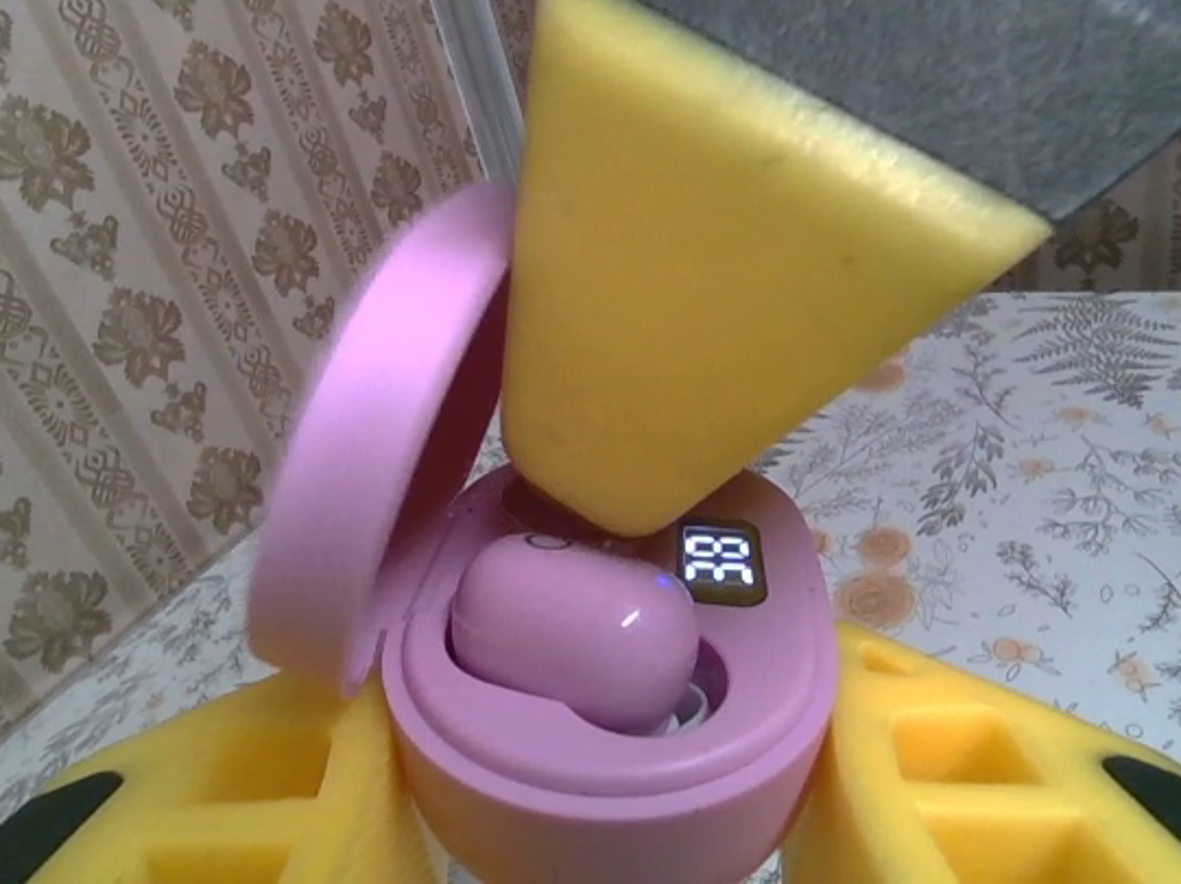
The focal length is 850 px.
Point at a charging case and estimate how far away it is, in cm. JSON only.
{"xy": [533, 795], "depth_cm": 5.8}
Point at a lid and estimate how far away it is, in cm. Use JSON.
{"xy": [398, 413], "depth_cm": 5.5}
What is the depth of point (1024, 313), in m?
0.630
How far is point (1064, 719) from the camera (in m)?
0.067
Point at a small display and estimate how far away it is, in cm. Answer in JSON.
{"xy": [719, 555], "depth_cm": 8.2}
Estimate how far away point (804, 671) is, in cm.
6.7
